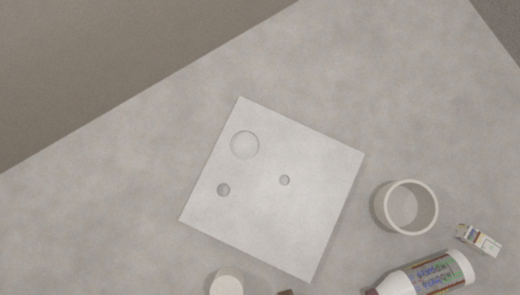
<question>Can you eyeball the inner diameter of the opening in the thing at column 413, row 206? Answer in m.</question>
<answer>approximately 0.07 m</answer>
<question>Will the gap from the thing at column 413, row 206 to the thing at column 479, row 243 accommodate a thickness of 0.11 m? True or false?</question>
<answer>false</answer>
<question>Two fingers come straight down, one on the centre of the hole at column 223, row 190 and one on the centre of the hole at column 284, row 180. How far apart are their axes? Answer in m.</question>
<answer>approximately 0.09 m</answer>
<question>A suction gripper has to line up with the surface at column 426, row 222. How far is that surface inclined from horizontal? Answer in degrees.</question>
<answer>approximately 88°</answer>
